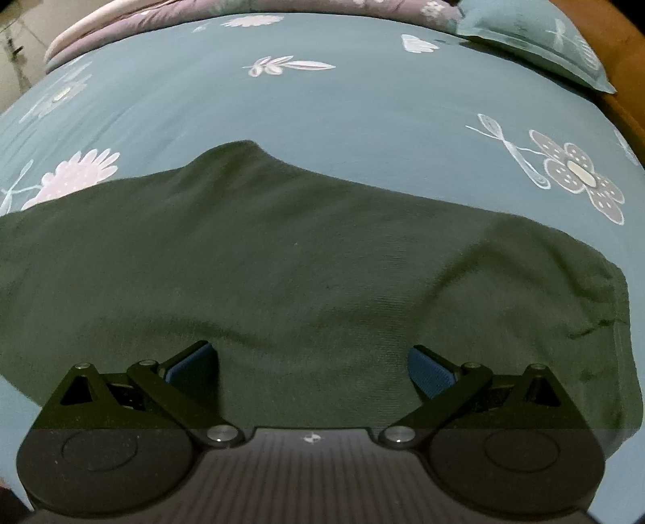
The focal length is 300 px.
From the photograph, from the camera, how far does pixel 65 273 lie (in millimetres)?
160

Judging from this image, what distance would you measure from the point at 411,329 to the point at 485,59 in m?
0.607

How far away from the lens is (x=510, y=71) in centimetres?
38.7

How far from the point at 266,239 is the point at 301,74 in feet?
0.876

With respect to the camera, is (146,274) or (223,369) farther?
(146,274)

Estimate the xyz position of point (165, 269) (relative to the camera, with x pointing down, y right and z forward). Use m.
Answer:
(-0.005, -0.088, 0.162)

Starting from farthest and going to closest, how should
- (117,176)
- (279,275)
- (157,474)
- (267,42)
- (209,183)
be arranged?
(267,42), (117,176), (209,183), (279,275), (157,474)

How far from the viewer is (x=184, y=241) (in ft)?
0.560

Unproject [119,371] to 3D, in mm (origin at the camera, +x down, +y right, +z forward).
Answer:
(50, -105, 132)

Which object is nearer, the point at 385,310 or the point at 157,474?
the point at 157,474

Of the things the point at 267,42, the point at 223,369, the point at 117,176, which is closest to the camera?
the point at 223,369

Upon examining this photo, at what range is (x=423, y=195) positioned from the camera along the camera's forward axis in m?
0.200

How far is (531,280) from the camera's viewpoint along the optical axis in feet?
0.480

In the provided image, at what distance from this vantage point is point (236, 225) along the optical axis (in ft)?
0.572

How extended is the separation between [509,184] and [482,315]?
148mm

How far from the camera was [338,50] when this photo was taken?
362mm

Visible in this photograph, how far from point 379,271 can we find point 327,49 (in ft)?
1.337

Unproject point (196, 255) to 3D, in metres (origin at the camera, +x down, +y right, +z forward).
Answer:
(-0.013, -0.069, 0.166)

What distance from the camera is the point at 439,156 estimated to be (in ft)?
0.738

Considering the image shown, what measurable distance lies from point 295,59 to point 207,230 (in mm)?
325

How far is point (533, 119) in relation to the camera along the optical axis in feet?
0.948

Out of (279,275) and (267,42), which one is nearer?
(279,275)

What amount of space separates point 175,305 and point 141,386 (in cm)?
8.4
